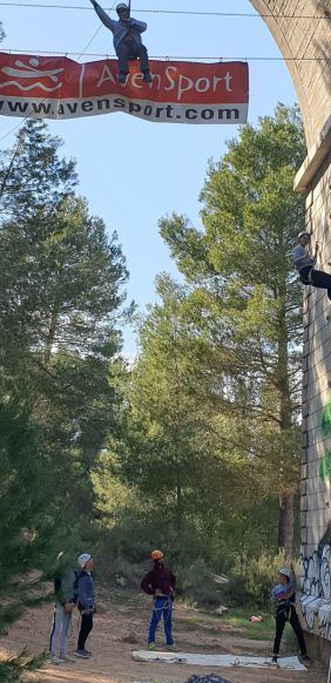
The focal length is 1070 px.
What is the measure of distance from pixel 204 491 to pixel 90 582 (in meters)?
15.7

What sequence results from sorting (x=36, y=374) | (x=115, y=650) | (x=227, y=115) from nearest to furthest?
(x=227, y=115) < (x=115, y=650) < (x=36, y=374)

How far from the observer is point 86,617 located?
15961mm

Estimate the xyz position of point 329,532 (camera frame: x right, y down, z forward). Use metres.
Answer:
(2.46, 2.87, 16.13)

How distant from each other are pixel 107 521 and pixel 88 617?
17753 mm

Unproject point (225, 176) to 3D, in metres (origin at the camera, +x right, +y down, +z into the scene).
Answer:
(1.79, -4.89, 31.72)

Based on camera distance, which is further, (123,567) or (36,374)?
(123,567)

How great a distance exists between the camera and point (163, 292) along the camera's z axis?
33.2 meters

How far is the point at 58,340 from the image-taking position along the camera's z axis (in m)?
30.4

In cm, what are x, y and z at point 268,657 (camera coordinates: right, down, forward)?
(162, 499, 1693)

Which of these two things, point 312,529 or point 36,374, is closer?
point 312,529

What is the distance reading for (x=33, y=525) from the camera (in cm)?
657

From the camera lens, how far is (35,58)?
46.1 ft

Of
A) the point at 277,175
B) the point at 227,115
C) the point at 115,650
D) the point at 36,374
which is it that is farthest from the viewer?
the point at 277,175

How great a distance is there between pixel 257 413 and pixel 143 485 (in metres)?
4.02

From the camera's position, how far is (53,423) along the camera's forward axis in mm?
27132

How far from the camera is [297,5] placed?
1687 cm

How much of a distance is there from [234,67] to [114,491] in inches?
840

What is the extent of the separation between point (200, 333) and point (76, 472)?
280 inches

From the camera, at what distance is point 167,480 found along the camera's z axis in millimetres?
31671

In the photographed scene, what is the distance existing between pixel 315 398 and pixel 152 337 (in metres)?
15.2

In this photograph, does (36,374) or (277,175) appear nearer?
(36,374)

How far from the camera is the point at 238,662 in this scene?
16371mm
